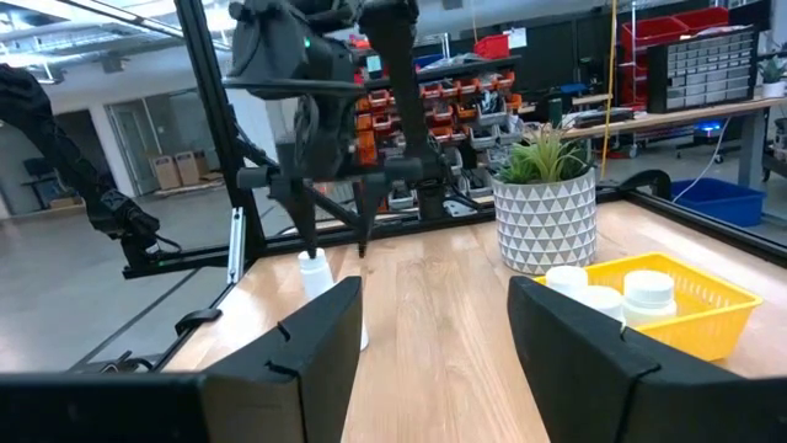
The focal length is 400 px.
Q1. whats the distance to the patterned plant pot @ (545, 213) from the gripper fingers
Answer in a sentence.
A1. Distance from the claw tips to the patterned plant pot @ (545, 213) is estimated at 42.7 centimeters.

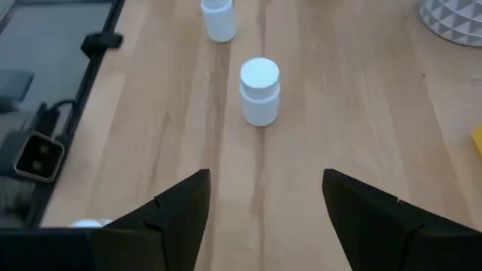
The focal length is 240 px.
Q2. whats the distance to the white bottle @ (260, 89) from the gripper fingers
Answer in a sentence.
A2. Distance from the claw tips to the white bottle @ (260, 89) is estimated at 12.8 centimeters.

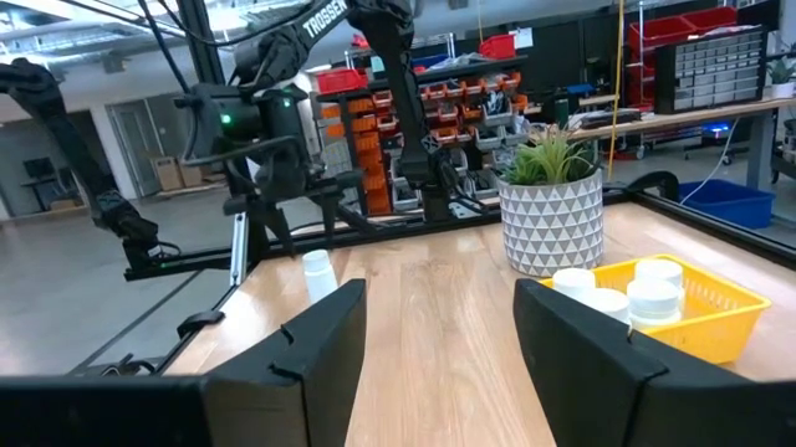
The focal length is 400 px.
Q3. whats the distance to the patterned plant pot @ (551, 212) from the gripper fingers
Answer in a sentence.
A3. Distance from the claw tips to the patterned plant pot @ (551, 212) is estimated at 42.7 centimeters.

